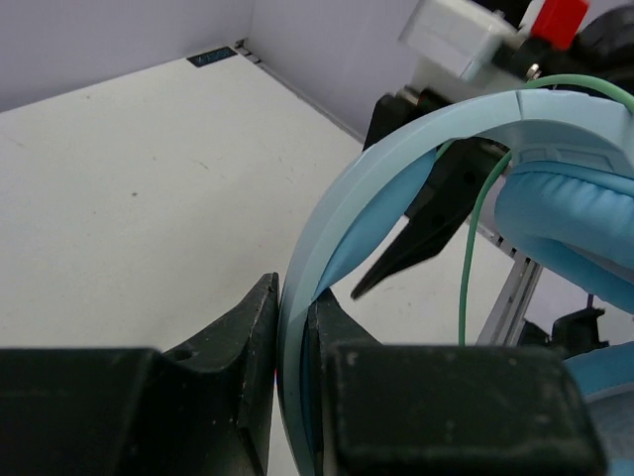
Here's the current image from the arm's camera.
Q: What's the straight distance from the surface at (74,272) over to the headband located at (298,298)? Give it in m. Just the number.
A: 0.418
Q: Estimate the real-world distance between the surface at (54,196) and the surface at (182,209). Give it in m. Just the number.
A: 0.154
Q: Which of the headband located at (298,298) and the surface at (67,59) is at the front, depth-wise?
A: headband located at (298,298)
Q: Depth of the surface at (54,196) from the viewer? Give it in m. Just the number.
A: 0.481
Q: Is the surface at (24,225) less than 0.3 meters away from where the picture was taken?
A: No
